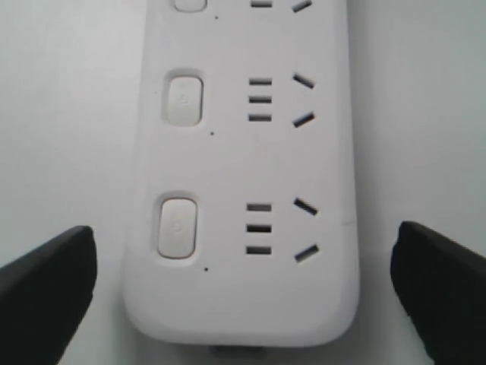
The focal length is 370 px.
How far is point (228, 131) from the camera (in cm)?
10.8
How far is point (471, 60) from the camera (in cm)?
15.5
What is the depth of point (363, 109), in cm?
15.0
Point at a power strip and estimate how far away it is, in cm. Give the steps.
Location: (241, 255)
Opposite edges: (135, 173), (353, 173)
Span in pixels = 353 - 135 = 218 px
Actual span ≈ 6.2 cm
Depth = focal length * actual span / span in pixels = 370 * 6.2 / 218 = 10.5 cm
